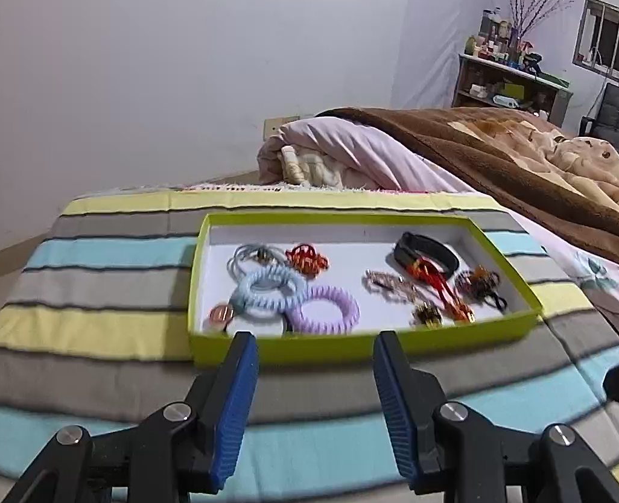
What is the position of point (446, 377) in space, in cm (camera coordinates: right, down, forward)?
(10.0, 9.3, 24.7)

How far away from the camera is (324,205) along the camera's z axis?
0.44 metres

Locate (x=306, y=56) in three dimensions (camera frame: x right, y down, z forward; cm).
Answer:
(-1.8, -81.6, 140.1)

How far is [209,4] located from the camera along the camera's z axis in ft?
3.37

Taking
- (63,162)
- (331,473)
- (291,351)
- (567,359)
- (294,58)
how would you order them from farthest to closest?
(294,58)
(63,162)
(567,359)
(291,351)
(331,473)

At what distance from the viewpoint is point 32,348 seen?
0.22 meters

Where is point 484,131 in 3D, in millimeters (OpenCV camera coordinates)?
(493, -339, 924)

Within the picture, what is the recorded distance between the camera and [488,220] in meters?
0.45

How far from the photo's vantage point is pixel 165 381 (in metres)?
0.22

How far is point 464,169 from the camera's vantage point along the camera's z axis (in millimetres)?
676

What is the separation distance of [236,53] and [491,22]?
2.02 metres

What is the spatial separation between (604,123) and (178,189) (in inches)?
101.55

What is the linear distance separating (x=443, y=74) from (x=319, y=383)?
2.39 meters

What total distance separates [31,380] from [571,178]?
105.4cm

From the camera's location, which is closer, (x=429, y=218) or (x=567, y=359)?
(x=567, y=359)

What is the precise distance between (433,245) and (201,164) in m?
1.18

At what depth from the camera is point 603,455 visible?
0.18 metres

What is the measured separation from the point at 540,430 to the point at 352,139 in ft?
1.94

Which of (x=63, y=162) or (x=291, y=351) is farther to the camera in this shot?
(x=63, y=162)

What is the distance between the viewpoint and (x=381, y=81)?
175.9cm

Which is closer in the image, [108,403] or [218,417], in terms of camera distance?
[218,417]

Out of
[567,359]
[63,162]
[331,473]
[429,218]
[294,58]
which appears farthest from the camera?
[294,58]

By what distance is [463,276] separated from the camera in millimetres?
337
